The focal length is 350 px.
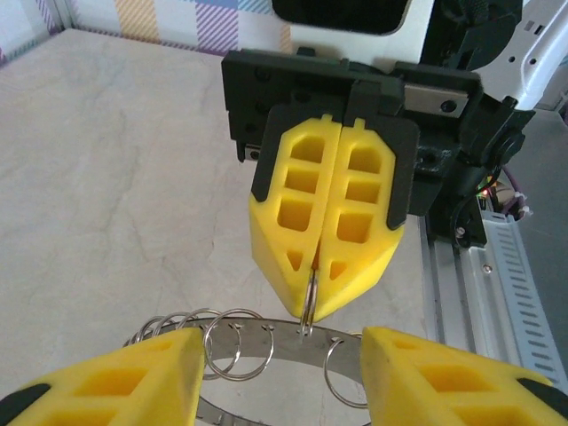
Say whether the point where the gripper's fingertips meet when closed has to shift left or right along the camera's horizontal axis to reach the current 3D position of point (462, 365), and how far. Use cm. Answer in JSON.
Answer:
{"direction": "right", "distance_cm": 3.7}

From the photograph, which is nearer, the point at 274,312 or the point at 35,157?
the point at 274,312

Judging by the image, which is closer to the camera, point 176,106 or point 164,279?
point 164,279

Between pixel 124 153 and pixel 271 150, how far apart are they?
421 mm

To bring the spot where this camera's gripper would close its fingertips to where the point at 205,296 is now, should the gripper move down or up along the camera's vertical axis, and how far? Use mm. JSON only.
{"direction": "down", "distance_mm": 47}

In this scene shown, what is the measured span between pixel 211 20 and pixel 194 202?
0.465 m

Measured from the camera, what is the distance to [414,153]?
11.5cm

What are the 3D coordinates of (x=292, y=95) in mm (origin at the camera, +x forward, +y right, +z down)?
(131, 5, -45)

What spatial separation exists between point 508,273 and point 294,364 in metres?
0.274

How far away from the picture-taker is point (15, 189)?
16.43 inches

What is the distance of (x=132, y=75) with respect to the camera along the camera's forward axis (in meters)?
0.615

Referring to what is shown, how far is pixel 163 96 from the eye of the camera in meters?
0.580

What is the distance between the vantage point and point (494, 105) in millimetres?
359

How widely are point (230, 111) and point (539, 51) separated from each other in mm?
337

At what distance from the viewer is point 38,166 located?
1.467ft

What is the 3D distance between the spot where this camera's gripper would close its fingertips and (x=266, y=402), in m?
0.232

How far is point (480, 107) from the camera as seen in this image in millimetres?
369

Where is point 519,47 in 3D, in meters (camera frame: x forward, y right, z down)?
(0.333, 0.232, -0.161)

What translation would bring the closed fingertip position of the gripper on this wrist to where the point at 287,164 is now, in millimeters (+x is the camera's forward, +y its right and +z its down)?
(23, 2, -52)

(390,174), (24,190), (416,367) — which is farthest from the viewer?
(24,190)

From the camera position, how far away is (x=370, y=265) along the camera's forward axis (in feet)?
0.347

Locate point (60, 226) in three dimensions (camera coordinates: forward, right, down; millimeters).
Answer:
(387, -245, 14)

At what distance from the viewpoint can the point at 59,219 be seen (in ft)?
1.292

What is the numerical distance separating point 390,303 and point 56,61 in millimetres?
690

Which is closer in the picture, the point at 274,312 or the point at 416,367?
the point at 416,367

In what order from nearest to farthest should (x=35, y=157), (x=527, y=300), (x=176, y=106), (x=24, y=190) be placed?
1. (x=527, y=300)
2. (x=24, y=190)
3. (x=35, y=157)
4. (x=176, y=106)

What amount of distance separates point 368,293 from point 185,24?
25.85 inches
